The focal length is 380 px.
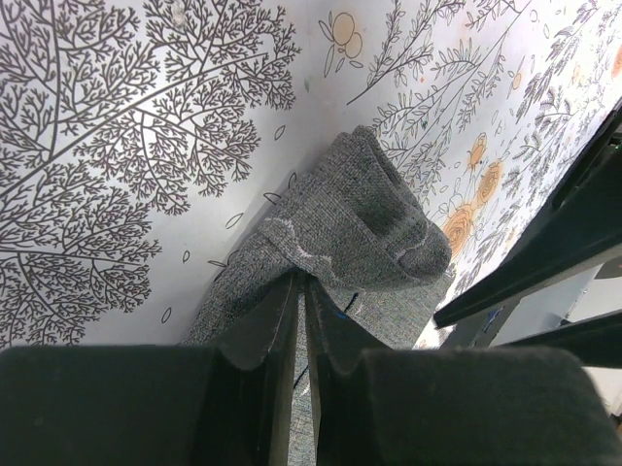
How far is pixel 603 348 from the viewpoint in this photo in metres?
0.084

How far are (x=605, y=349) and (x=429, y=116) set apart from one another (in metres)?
0.125

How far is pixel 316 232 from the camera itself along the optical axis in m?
0.129

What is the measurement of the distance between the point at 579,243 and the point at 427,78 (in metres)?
0.106

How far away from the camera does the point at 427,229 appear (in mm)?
165

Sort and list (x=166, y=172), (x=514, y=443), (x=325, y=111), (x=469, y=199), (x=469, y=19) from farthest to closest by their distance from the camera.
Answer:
(x=469, y=199) > (x=469, y=19) > (x=325, y=111) > (x=166, y=172) > (x=514, y=443)

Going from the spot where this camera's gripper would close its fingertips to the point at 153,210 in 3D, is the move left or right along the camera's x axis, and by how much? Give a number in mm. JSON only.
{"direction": "left", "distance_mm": 41}

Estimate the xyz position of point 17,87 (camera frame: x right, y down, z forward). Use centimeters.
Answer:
(-5.9, -3.1, 7.8)

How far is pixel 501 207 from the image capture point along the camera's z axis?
0.933ft

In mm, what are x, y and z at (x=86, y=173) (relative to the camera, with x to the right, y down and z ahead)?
(-53, -16, 93)

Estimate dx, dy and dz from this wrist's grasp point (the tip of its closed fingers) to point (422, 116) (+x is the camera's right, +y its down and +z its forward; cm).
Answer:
(5.6, -7.3, 2.5)

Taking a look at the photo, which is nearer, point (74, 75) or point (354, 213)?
point (74, 75)

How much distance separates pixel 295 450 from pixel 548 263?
0.163 meters

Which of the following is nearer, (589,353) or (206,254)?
(589,353)

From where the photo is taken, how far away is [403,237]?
0.521ft

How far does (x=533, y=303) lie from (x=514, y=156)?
321 mm

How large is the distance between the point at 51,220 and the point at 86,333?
36 millimetres

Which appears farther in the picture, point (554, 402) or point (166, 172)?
point (166, 172)

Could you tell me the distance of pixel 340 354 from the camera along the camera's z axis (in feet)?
0.242

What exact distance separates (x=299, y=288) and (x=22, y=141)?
93mm

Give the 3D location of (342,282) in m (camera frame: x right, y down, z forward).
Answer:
(0.015, 0.018, 0.144)

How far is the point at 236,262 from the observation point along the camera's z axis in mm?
131

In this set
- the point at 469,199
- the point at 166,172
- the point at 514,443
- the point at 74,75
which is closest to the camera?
the point at 514,443

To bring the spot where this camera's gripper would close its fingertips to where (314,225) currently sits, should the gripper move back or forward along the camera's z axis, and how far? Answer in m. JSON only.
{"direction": "back", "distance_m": 0.021}

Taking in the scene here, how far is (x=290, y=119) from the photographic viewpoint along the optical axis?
127 mm

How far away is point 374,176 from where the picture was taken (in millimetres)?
132

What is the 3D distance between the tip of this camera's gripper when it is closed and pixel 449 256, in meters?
0.073
